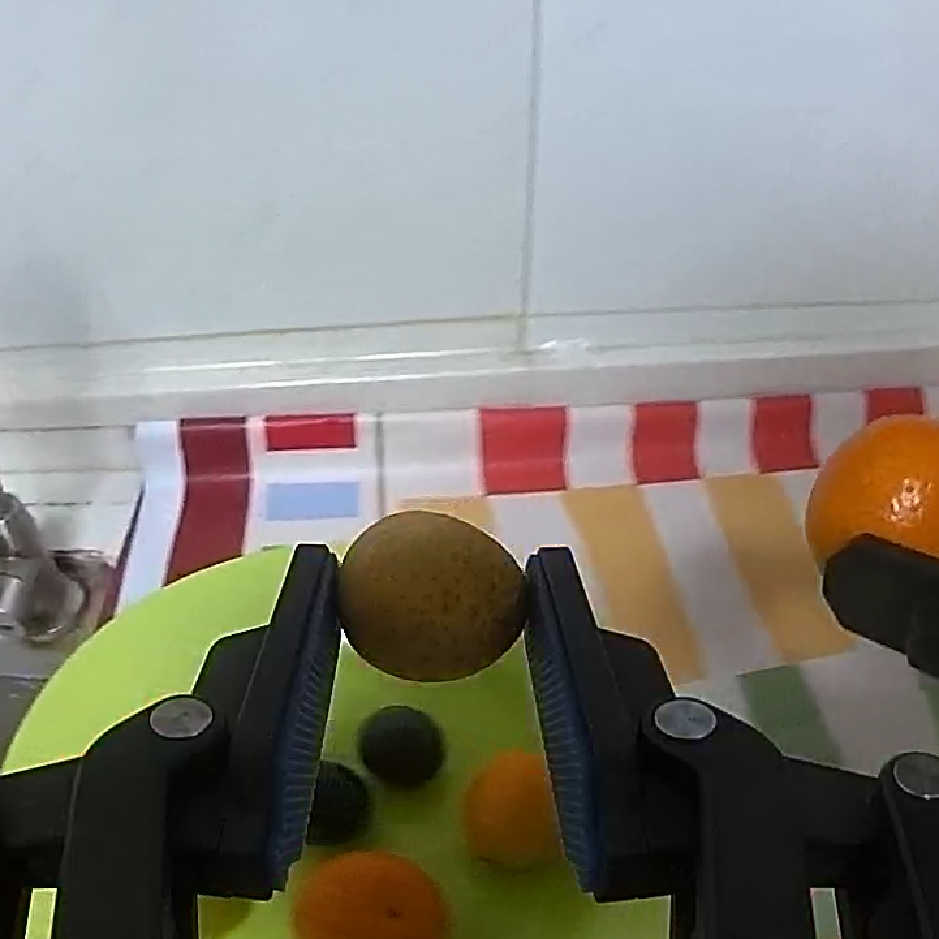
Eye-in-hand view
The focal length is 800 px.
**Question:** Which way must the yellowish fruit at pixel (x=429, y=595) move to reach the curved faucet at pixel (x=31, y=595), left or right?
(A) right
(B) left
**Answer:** B

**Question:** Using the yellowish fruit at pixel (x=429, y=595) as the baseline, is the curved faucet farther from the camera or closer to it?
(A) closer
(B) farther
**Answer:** B

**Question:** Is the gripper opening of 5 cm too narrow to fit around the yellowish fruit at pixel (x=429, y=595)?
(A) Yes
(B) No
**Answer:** B

